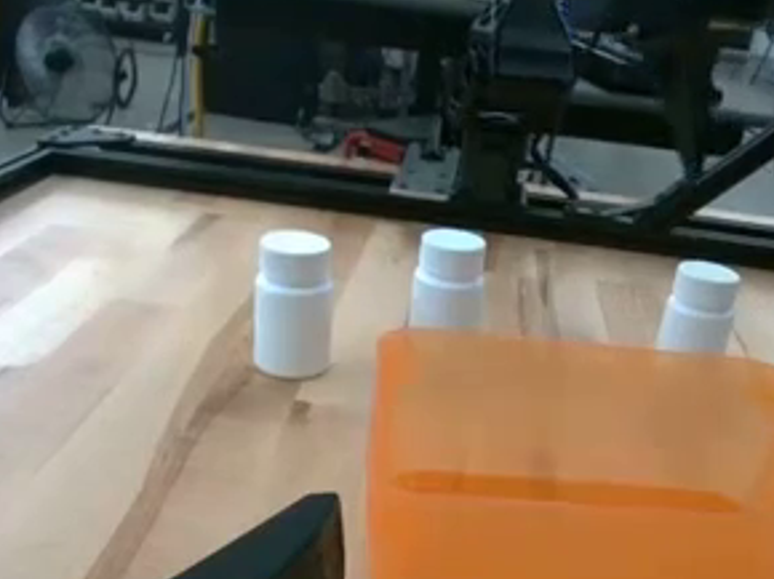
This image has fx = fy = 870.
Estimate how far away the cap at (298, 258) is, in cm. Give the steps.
Actual size ~ 3.4 cm
Edge pixels: (260, 258), (329, 258)
Size in pixels = 329 - 260 = 69 px
Distance = focal length * actual size / size in pixels = 870 * 3.4 / 69 = 42.9 cm
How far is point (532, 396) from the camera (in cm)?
38.7
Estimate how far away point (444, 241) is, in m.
0.46
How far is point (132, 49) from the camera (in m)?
3.17
